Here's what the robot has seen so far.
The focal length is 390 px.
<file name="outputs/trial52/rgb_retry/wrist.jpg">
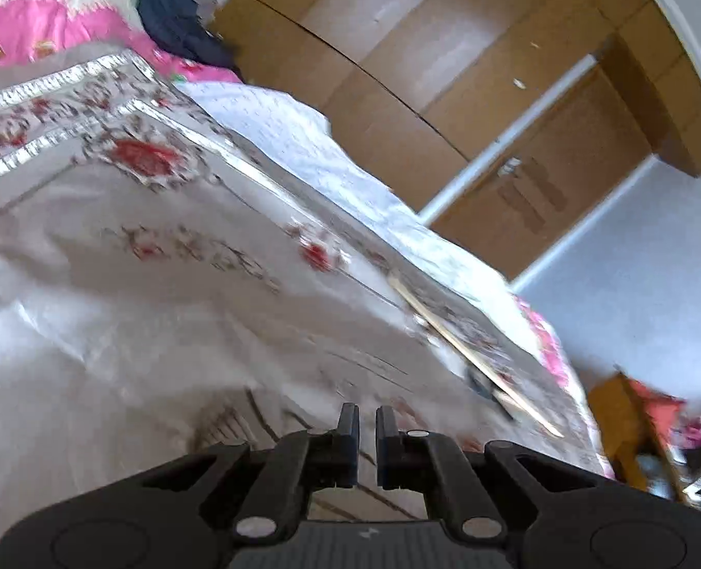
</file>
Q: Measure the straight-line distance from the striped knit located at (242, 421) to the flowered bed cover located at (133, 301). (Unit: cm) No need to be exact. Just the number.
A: 12
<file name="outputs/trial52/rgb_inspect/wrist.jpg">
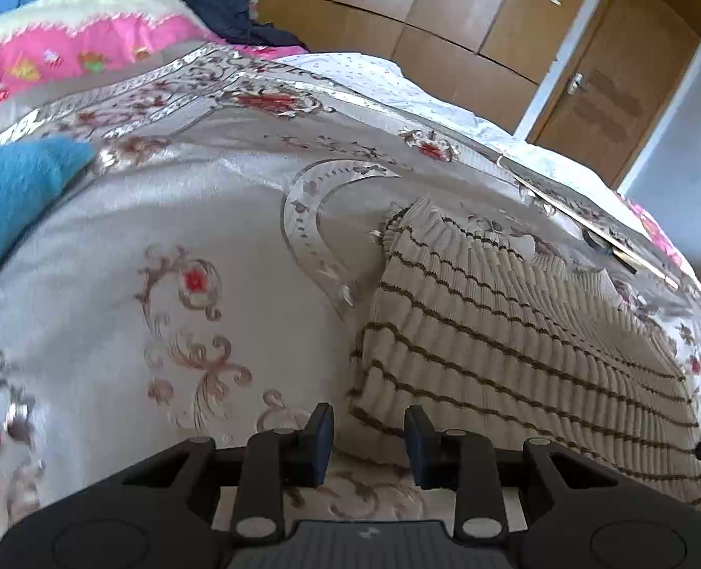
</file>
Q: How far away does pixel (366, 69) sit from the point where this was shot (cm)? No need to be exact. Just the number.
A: 91
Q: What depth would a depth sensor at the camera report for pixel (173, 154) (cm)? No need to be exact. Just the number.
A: 29
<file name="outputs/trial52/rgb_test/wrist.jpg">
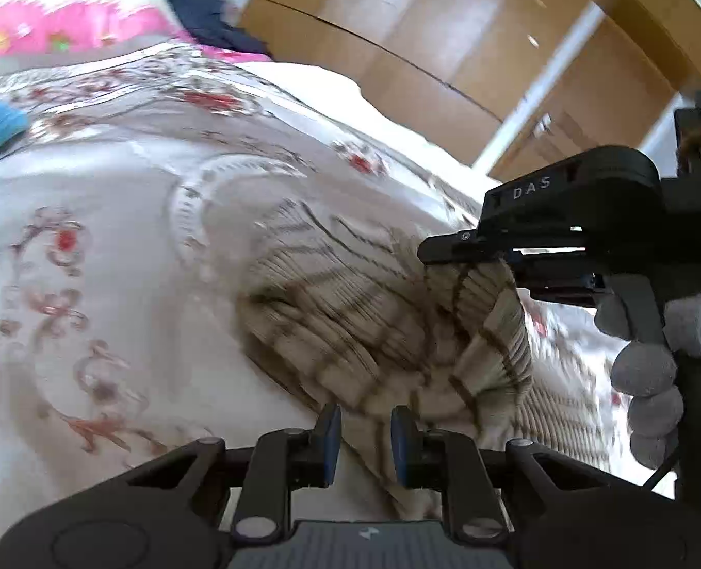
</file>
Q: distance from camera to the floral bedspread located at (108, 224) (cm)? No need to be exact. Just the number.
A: 22
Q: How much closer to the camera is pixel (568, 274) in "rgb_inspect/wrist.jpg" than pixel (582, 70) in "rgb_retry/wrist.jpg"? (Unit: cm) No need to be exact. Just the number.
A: 150
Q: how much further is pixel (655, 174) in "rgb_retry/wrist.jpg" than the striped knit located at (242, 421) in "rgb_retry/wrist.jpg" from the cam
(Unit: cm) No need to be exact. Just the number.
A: 204
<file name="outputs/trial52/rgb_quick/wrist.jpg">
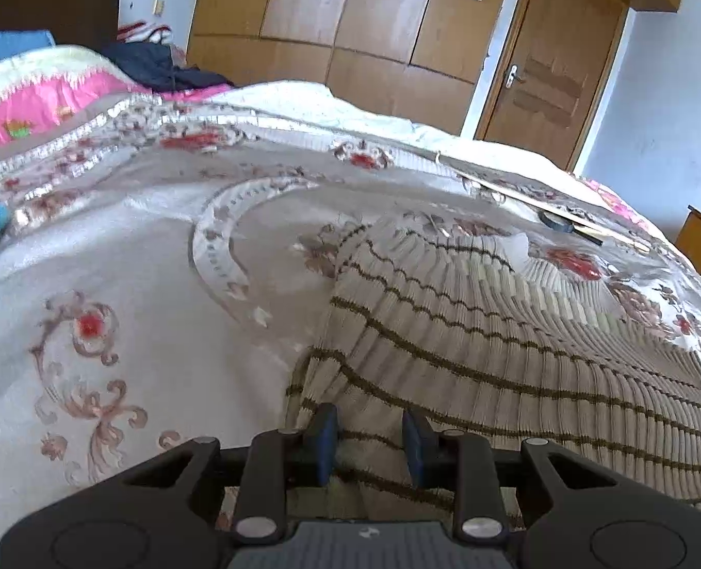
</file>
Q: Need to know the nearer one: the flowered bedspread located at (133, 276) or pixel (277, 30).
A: flowered bedspread located at (133, 276)
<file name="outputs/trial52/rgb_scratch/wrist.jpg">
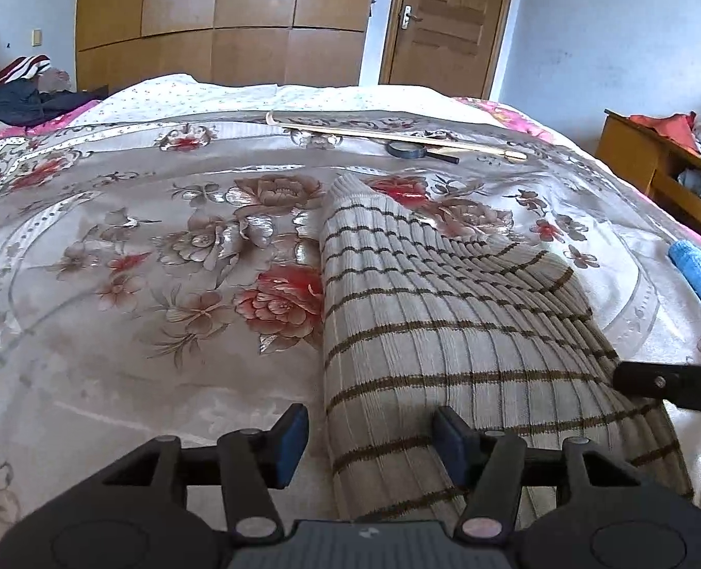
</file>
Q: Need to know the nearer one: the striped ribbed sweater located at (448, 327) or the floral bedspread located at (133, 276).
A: striped ribbed sweater
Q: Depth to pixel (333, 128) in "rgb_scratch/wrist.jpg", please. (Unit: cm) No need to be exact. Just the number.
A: 63
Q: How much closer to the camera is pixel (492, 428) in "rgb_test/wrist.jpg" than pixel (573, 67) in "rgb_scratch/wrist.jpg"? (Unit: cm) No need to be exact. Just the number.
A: 169
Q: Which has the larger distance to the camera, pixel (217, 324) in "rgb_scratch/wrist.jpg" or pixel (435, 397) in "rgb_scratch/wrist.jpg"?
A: pixel (217, 324) in "rgb_scratch/wrist.jpg"
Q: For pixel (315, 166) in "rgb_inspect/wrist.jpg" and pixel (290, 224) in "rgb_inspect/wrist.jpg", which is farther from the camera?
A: pixel (315, 166) in "rgb_inspect/wrist.jpg"
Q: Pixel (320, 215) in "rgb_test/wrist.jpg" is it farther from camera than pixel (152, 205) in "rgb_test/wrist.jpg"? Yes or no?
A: Yes.
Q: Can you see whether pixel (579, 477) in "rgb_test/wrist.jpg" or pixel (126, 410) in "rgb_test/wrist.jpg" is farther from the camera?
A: pixel (126, 410) in "rgb_test/wrist.jpg"
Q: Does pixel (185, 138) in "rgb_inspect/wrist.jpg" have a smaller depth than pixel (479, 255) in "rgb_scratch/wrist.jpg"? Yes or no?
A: No.
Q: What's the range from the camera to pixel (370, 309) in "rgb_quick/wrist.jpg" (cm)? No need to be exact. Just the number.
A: 19
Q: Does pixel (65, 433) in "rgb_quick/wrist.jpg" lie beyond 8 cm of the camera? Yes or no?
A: Yes.
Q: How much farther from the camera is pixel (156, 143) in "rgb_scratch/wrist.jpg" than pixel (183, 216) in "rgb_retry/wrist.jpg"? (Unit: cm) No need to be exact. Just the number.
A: 15
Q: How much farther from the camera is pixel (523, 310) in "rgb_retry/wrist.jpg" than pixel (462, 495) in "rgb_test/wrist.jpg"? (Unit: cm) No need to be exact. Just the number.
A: 115
